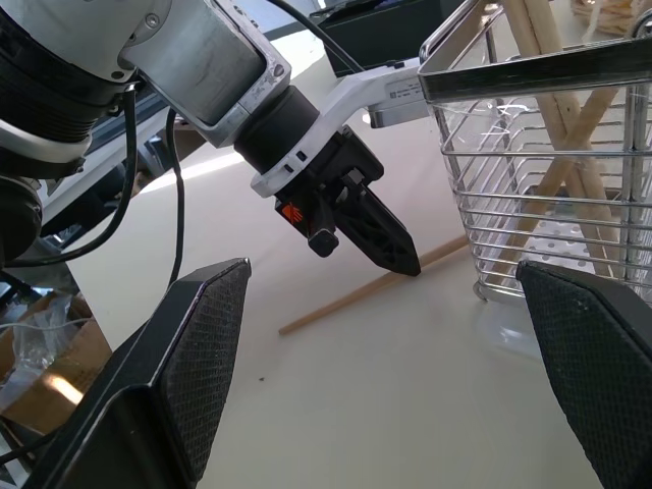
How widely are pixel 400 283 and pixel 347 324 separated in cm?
4.5

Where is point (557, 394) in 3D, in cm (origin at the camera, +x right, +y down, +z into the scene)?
(5.0, 3.2, 8.4)

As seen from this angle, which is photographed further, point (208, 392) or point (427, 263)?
point (427, 263)

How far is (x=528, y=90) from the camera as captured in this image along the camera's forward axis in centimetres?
12.3

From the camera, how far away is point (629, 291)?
73mm

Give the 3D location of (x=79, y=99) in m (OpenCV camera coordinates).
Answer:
(-0.123, -0.074, 0.201)

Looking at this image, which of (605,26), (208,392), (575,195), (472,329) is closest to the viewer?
(208,392)

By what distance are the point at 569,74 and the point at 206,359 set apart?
12.1cm

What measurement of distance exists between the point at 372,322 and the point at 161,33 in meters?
0.20

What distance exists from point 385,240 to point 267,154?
9.2cm

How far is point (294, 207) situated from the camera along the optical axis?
243mm

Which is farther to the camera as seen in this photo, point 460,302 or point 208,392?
point 460,302

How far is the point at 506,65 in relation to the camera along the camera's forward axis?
0.12 meters

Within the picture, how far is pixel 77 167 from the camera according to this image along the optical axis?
0.24 m

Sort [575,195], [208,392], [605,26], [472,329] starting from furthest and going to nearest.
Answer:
[605,26]
[472,329]
[575,195]
[208,392]

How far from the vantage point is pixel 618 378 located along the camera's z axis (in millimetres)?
64

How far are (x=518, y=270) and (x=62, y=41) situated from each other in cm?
20.2

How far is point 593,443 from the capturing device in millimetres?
71

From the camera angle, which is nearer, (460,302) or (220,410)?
(220,410)

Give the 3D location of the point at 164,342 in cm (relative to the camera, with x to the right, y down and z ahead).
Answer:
(-2.5, 1.5, 6.3)

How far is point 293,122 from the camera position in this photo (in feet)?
0.71

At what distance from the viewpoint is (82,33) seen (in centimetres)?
17.2

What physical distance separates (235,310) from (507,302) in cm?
17.7
